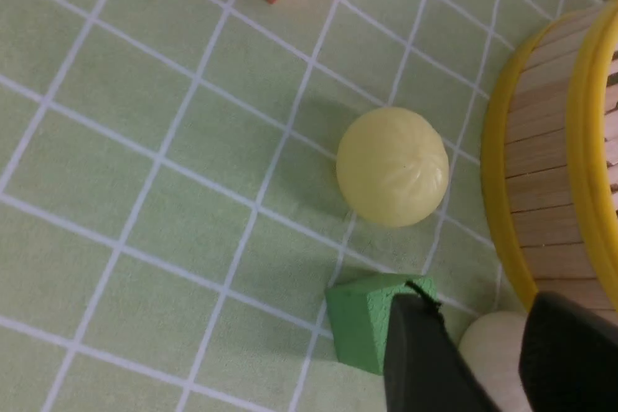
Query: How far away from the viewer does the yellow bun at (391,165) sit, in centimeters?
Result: About 24.7 centimeters
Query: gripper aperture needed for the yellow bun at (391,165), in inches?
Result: About 2.0 inches
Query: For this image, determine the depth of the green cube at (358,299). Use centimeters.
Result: About 23.3 centimeters
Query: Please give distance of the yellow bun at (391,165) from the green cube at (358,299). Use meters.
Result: About 0.060 meters
